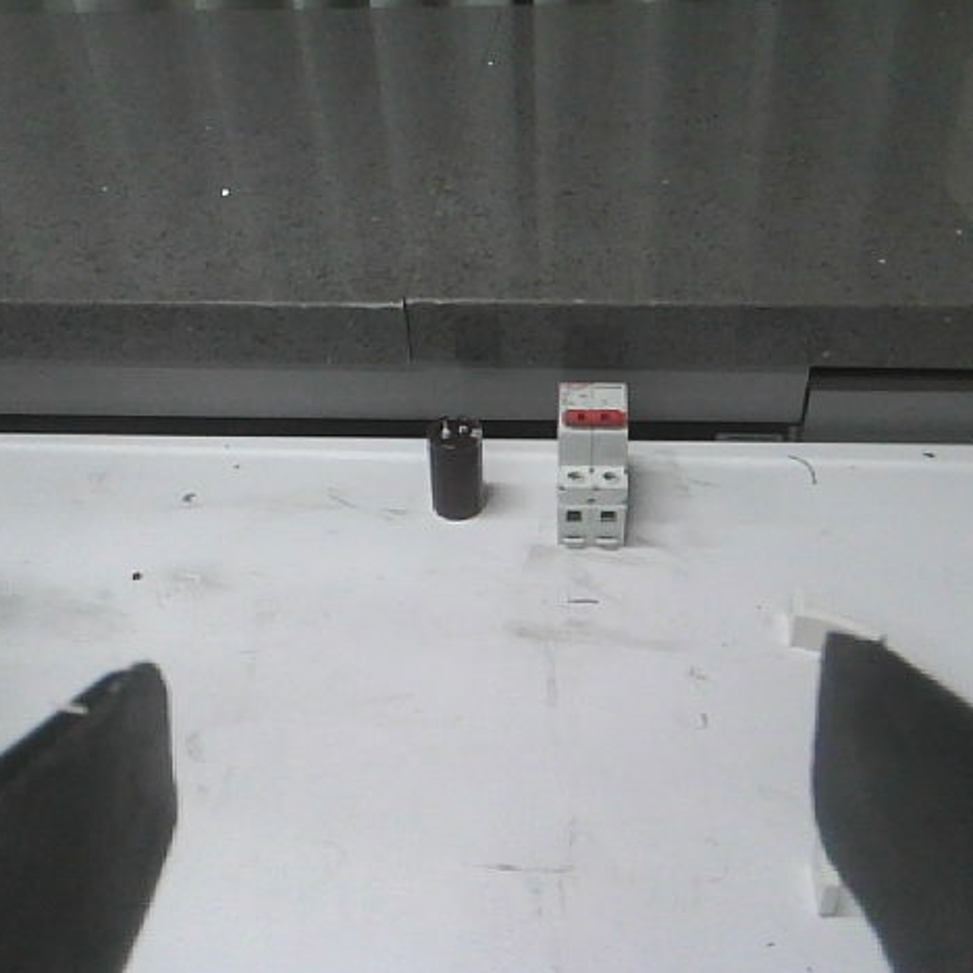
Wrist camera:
Which way should the end effector shift to line up with the breaker at (593, 408), left or right?

Right

How far does the camera sit from the breaker at (593, 408)? Roughly is fine.

0.53 metres

